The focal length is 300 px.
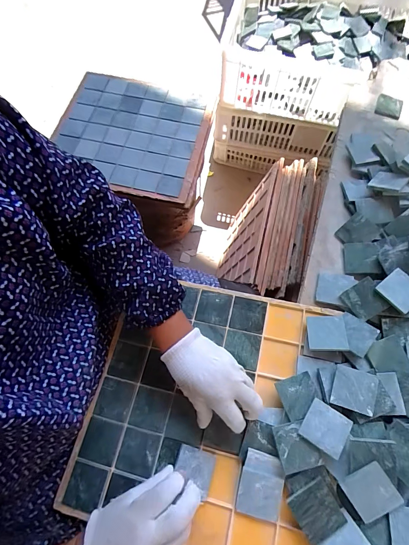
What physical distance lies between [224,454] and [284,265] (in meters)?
0.382

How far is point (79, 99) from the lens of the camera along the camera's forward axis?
26.15 inches

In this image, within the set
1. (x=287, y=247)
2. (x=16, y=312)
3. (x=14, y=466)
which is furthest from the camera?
(x=287, y=247)

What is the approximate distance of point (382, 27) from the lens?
2.455 ft

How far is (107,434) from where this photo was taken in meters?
0.393

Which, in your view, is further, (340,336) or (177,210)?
(177,210)

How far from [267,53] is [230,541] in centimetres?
93.0

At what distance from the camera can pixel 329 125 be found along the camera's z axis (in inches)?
30.91

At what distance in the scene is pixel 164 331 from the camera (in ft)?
1.187

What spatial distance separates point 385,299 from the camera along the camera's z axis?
414mm

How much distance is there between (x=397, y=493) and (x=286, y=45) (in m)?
0.908

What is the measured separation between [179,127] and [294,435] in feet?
2.073

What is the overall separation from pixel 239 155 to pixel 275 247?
48.1 centimetres

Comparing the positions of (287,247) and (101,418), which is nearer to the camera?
(101,418)

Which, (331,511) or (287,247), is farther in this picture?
(287,247)

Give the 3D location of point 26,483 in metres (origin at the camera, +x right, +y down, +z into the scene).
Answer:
(-0.216, 0.257, 0.359)

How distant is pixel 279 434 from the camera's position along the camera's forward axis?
35.6 cm

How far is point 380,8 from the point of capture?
74.7cm

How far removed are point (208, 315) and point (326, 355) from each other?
0.174 meters

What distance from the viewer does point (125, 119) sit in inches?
25.97

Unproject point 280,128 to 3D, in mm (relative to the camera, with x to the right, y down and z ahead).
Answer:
(217, -410, 838)

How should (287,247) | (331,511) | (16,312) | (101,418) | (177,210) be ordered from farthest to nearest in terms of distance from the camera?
(177,210) → (287,247) → (101,418) → (331,511) → (16,312)

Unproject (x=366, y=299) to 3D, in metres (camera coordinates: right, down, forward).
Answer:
(0.231, 0.038, 0.422)
